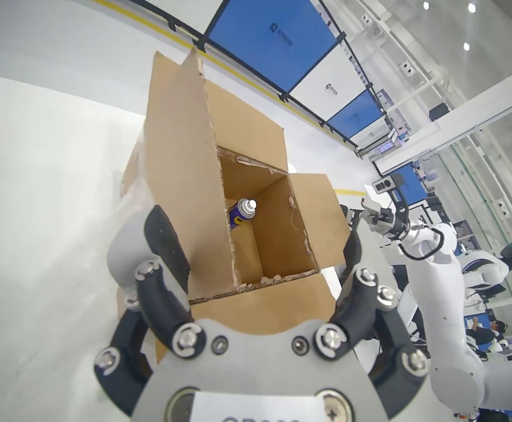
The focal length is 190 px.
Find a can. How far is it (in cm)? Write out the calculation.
Pixel: (241, 213)
Edges: (235, 203), (246, 221)
Apparent size = √((246 − 235)² + (221 − 203)²) = 21 px
True size ≈ 4.3 cm
Depth = focal length × true size / apparent size = 190 × 4.3 / 21 = 38.9 cm
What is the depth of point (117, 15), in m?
1.287
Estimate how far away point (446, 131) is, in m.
5.124
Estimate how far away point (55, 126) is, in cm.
30.3
